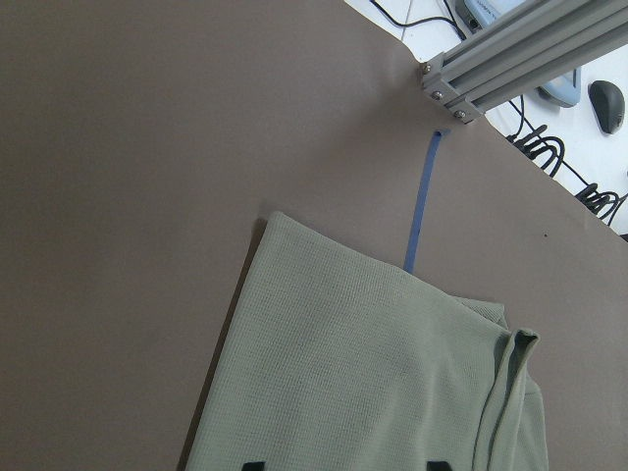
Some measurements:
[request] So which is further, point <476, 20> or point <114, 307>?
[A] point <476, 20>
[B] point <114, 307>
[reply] A
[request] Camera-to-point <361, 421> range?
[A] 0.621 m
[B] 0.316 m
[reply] B
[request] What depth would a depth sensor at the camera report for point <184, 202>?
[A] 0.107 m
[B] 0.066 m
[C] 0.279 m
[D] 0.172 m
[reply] C
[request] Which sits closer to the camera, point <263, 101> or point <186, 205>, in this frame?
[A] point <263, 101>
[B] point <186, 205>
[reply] B
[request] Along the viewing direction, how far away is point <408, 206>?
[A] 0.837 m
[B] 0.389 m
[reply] B
